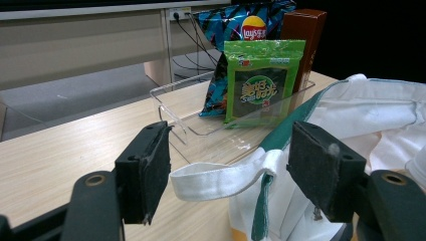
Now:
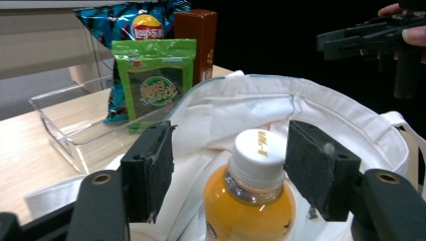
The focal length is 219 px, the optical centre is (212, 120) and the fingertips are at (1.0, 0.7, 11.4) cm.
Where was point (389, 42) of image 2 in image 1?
out of view
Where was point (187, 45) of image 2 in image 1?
[296, 46]
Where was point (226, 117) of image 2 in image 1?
[337, 122]
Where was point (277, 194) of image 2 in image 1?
out of view
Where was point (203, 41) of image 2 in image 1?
[311, 42]
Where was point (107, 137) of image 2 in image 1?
[220, 130]
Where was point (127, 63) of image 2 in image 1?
[236, 62]
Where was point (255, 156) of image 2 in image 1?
out of view
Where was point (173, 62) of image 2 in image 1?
[280, 63]
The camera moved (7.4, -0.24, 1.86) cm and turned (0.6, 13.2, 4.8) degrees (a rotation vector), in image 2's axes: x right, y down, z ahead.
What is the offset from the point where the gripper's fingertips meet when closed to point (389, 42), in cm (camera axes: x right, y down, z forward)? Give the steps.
Same point in image 1: out of view, so can't triangulate
Depth ≈ 25.0 cm
Right of the camera ≈ 20.4 cm
Down from the camera ≈ -9.0 cm
Offset = (right, down, depth) - fingertips = (20.4, -9.0, 25.0) - (1.0, 0.7, 11.4) = (19.4, -9.7, 13.6) cm
Between the fingers? no
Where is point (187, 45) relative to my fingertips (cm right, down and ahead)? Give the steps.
Same point in image 1: (296, 46)
Lens distortion: small
Corrected for the turn = (296, 46) rotated by (-0.6, -13.2, -4.8) degrees = (236, 48)
Disparity in x = 236 - 187 = 49 px
Pixels from centre = 236 - 212 = 24 px
Depth = (focal length * move right - pixels from centre * move ahead) / disparity = (219 * 7.4 - 24 * 1.86) / 49 = (1620.6 - 44.64) / 49 = 1575.96 / 49 = 32.2 cm
Right of the camera = (x - centre x) * depth / focal length = (187 - 212) * 32.2 / 219 = -3.7 cm
Down from the camera = (y - centre y) * depth / focal length = (45 - 120) * 32.2 / 219 = -11.0 cm
Offset = (right, down, depth) - fingertips = (-3.7, -11.0, 32.2) - (1.0, 0.7, 11.4) = (-4.7, -11.7, 20.8) cm
Between the fingers? no
